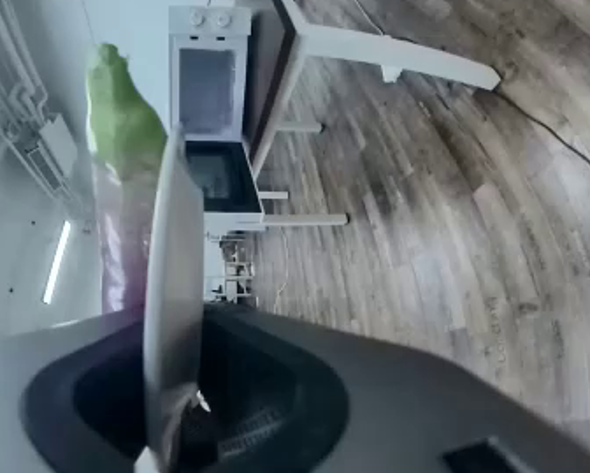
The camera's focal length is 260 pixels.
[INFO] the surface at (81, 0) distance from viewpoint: 127 cm
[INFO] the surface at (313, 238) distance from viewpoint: 219 cm
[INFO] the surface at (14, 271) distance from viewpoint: 234 cm
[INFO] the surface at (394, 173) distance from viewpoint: 131 cm
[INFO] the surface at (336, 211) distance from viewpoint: 185 cm
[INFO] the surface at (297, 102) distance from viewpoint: 223 cm
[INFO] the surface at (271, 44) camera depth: 50 cm
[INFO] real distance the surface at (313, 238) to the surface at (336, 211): 41 cm
